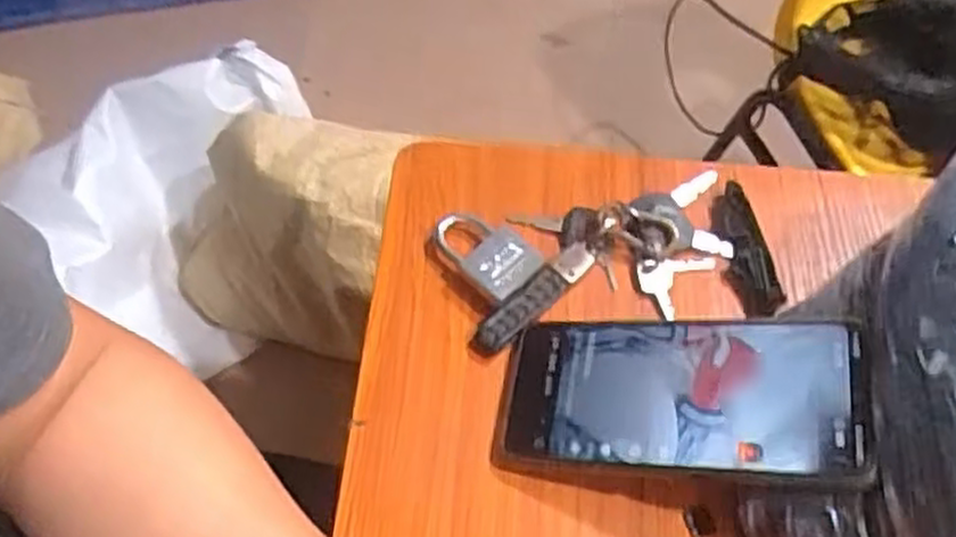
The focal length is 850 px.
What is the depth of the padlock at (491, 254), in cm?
46.5
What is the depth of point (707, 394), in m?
0.39
